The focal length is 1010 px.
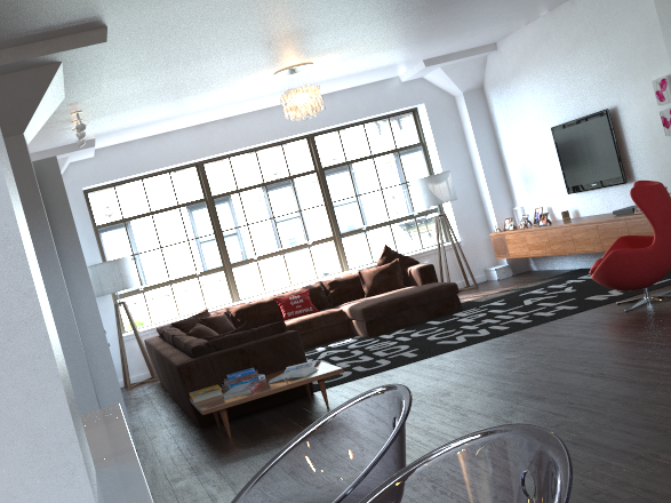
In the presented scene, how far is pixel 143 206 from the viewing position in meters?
13.2

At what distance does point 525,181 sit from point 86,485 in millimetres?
11502

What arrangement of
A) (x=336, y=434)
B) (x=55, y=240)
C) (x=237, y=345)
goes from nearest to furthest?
(x=336, y=434)
(x=55, y=240)
(x=237, y=345)

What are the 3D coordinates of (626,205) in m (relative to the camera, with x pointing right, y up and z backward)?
(3.15, 0.50, -11.09)

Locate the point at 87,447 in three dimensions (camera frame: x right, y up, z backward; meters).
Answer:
(-0.67, -0.53, -2.71)

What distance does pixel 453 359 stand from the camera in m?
8.34

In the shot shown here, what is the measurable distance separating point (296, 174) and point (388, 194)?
1311mm

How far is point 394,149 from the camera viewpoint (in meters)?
14.1

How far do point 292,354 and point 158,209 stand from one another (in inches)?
214

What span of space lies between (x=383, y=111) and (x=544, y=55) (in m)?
2.54

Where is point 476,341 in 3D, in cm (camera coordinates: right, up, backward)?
(123, -79, -894)

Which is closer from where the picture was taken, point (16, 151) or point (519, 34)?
point (16, 151)

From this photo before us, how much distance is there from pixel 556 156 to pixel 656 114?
223cm

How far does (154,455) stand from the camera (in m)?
7.55

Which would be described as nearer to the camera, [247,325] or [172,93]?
[247,325]

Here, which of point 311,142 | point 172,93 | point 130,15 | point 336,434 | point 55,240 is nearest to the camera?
point 336,434

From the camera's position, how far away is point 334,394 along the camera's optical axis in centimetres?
814

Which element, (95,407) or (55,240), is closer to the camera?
(95,407)

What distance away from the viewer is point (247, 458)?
6.59 m

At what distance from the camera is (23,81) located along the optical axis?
22.8 ft

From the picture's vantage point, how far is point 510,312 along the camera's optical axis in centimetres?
1017

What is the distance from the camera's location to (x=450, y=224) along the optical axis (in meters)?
14.1

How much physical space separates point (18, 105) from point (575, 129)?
6676 mm
